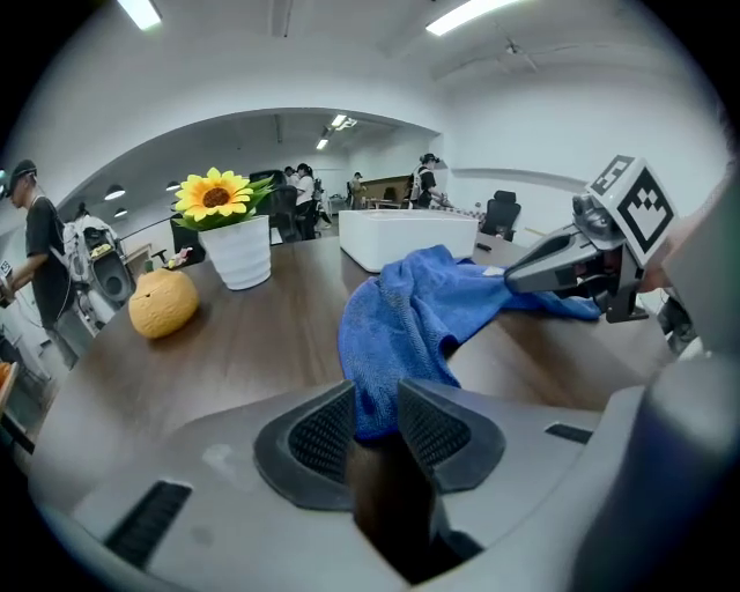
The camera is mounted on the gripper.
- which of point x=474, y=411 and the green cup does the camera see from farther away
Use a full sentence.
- No green cup in view, so I can't say.
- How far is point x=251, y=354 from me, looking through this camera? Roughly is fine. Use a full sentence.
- The camera depth at point x=251, y=354 is 134 mm.
